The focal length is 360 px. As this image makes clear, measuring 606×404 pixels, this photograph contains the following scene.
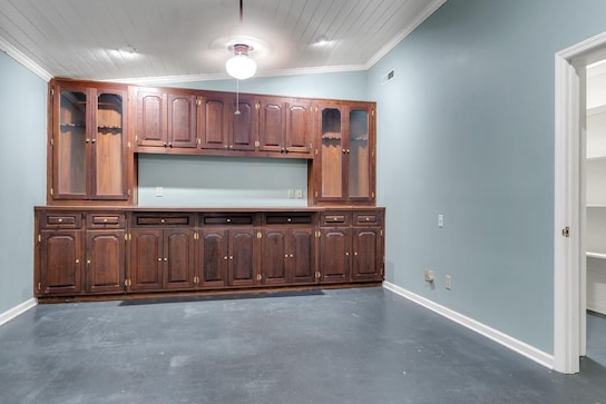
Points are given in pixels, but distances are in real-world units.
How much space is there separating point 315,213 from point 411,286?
1.38 metres

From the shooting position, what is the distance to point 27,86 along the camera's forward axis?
367 centimetres

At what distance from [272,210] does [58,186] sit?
236cm

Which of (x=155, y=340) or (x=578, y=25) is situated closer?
(x=578, y=25)

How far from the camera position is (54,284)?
3.90m

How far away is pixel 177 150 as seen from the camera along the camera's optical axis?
14.3ft

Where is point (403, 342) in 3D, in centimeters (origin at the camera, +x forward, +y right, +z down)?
(278, 77, 107)

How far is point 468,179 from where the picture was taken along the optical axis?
304 centimetres

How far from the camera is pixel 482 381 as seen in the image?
2162mm

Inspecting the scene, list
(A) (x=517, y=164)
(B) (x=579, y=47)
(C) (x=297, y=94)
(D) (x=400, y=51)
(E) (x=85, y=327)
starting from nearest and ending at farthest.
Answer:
(B) (x=579, y=47)
(A) (x=517, y=164)
(E) (x=85, y=327)
(D) (x=400, y=51)
(C) (x=297, y=94)

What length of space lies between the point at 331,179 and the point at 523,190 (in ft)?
8.33

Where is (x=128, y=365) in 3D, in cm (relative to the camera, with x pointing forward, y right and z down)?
(244, -113, 106)

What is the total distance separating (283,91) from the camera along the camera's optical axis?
4.79 meters

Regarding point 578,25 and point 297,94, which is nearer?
point 578,25

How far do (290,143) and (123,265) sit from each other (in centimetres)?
237

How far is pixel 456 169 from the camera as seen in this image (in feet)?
10.5

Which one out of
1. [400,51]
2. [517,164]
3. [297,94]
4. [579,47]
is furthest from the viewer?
[297,94]

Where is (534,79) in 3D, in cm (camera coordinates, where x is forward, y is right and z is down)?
(238, 156, -83)

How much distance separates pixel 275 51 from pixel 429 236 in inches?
104

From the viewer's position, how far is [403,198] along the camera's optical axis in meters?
4.11

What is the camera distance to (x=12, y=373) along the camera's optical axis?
2344mm

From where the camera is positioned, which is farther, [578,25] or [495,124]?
[495,124]

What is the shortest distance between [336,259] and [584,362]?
259cm
